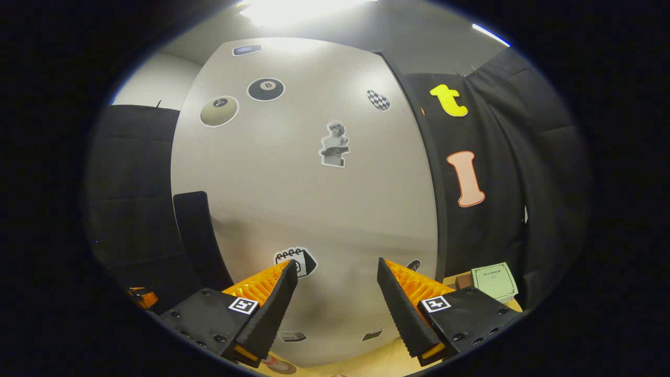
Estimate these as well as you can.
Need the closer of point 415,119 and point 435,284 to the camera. point 435,284
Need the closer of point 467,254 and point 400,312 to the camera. point 400,312
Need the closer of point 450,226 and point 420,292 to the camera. point 420,292
